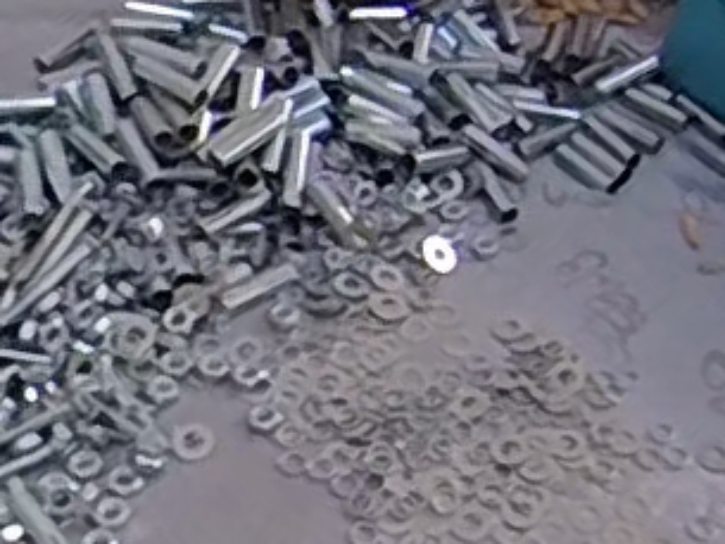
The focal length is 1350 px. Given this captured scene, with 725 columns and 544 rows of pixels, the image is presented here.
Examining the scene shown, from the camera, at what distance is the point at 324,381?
0.60 metres

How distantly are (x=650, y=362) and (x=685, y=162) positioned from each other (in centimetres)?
15.1

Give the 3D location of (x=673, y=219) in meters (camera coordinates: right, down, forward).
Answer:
(0.160, -0.027, 0.681)

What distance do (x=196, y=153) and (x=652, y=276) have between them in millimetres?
226

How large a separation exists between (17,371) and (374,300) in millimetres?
158

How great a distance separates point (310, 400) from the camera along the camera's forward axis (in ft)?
1.94

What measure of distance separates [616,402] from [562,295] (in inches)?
2.84

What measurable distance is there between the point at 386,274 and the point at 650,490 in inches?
6.53

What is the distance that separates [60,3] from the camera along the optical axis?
0.79m

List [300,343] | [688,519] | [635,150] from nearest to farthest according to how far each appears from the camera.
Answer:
1. [688,519]
2. [300,343]
3. [635,150]

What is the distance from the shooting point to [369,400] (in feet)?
1.94

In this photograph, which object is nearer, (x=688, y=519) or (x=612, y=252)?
(x=688, y=519)

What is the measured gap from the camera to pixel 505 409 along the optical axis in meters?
0.58

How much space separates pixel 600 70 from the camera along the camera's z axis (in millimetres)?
755

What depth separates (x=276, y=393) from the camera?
0.59 m

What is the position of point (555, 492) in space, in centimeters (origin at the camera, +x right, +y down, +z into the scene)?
(8.0, 9.2, 55.4)

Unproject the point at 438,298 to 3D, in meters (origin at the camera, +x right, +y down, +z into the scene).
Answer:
(0.036, 0.012, 0.636)

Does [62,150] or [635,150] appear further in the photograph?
[635,150]

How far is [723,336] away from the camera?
61.8 centimetres

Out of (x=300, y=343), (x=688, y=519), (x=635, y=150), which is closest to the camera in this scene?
(x=688, y=519)

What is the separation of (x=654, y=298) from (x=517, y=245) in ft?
0.24

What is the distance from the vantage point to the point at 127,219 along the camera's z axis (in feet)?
2.06

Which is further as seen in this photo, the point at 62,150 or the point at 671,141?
the point at 671,141
